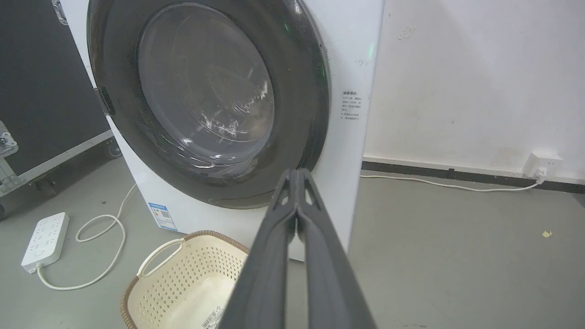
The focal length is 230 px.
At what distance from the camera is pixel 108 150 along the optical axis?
47.50 inches

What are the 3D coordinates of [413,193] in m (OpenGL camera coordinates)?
(0.482, -0.118, -0.881)

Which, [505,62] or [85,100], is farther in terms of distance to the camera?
[85,100]

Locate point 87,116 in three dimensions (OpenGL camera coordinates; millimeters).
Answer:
(-976, 225, -1034)

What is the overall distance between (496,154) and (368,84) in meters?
0.848

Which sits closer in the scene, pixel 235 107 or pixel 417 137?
pixel 235 107

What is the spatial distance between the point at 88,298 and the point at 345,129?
796 mm

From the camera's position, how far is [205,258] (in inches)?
23.45

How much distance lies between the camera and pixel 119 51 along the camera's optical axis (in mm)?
419

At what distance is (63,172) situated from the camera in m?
1.140

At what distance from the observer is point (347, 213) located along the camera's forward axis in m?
0.481

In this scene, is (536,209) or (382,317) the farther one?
(536,209)

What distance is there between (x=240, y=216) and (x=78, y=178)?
1082 millimetres

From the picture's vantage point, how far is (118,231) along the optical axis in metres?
0.781

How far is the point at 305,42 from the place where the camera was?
0.962 feet

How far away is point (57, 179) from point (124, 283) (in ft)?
2.916

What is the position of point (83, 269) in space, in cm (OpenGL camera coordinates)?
(-63.6, -32.3, -65.4)

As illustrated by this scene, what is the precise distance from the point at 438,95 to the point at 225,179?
2.589ft

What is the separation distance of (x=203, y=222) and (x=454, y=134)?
94.6 cm

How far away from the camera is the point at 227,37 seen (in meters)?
0.390

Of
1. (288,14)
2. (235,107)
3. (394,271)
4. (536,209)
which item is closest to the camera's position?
(288,14)

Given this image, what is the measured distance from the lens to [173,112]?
0.519 metres

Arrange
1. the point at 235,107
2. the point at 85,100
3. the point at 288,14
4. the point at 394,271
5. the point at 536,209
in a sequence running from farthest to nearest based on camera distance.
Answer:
the point at 85,100, the point at 536,209, the point at 394,271, the point at 235,107, the point at 288,14
